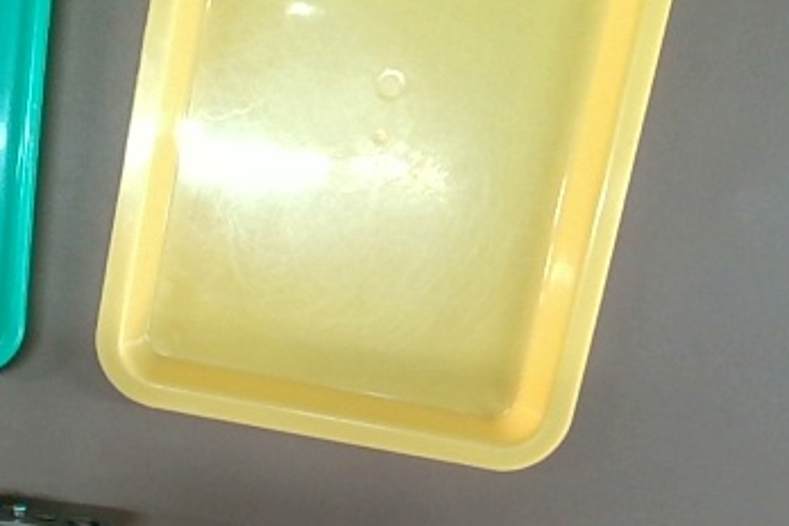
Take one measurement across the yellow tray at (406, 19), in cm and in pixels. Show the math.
True size ~ 26.2 cm
Edges: (139, 79), (631, 163)
Size in the image = sqrt((631 - 139)**2 + (163 - 79)**2) = 499 px
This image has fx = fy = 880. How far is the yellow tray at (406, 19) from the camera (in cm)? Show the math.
Distance = focal length * true size / size in the image = 880 * 26.2 / 499 = 46.2 cm
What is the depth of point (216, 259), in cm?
49.3
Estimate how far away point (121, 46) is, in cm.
47.7
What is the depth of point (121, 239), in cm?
46.5
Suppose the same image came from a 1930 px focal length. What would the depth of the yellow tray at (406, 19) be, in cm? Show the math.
Distance = focal length * true size / size in the image = 1930 * 26.2 / 499 = 101.3 cm
